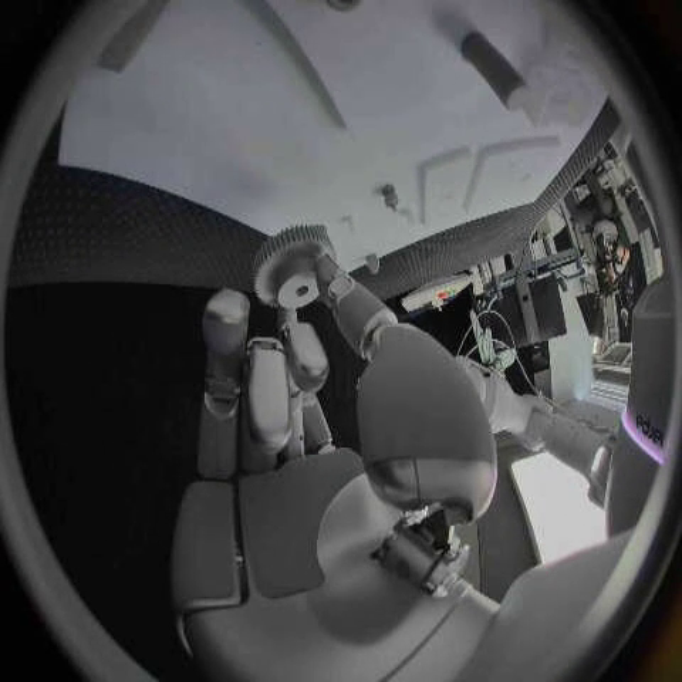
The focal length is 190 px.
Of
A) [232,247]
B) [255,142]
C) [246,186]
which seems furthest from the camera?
[232,247]

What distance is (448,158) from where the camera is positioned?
0.12m

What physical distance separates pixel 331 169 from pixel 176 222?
13.0 centimetres

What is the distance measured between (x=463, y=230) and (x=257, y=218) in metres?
0.34

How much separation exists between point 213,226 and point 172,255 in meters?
0.05

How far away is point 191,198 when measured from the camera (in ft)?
0.33

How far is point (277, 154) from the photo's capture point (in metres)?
0.10

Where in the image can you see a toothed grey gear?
(294, 266)

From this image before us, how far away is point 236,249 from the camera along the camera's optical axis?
18.1 cm

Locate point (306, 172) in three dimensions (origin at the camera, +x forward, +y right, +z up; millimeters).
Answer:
(123, -21, 100)

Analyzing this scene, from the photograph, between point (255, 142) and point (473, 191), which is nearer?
point (255, 142)

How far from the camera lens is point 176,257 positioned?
0.483 ft

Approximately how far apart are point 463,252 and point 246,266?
0.47m

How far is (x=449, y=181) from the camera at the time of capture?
0.15m

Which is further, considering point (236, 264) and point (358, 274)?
point (358, 274)

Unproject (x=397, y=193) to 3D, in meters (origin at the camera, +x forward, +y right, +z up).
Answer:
(0.170, 0.064, 0.120)

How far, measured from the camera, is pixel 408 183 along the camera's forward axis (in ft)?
0.52

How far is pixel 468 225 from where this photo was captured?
0.27 m
